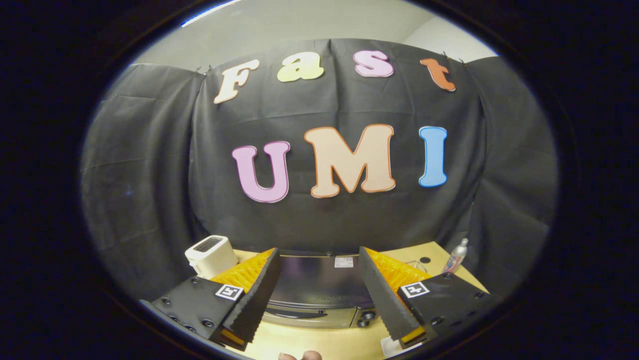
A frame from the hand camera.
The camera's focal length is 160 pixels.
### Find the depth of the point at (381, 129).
25.7 inches.

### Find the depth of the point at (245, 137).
28.3 inches.

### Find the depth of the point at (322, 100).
25.9 inches.

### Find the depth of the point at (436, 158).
25.8 inches.

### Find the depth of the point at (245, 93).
27.0 inches.

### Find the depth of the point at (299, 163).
28.1 inches.

